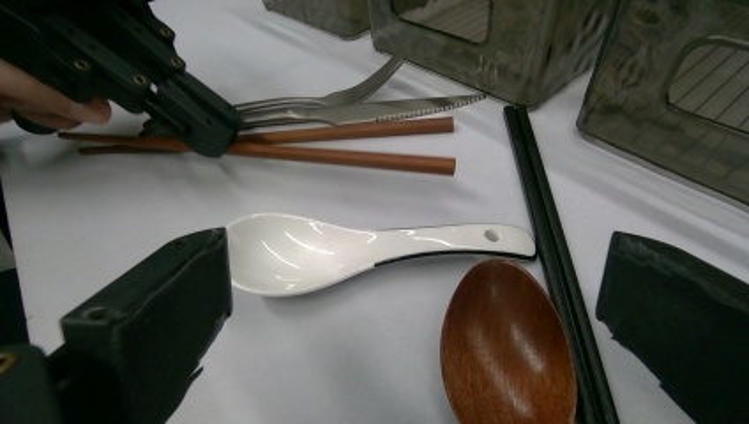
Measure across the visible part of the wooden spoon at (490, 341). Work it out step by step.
Actual span ≈ 4.0 cm
Edge pixels: (442, 341), (566, 341)
Apparent span = 566 - 442 = 124 px
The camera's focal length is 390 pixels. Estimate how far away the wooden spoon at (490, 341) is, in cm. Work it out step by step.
Depth = focal length * actual span / apparent span = 390 * 4.0 / 124 = 12.6 cm
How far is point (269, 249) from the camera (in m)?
0.164
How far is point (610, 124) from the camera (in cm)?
19.0
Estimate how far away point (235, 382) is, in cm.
14.2
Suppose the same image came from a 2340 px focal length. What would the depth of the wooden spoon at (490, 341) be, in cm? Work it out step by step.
Depth = focal length * actual span / apparent span = 2340 * 4.0 / 124 = 75.5 cm
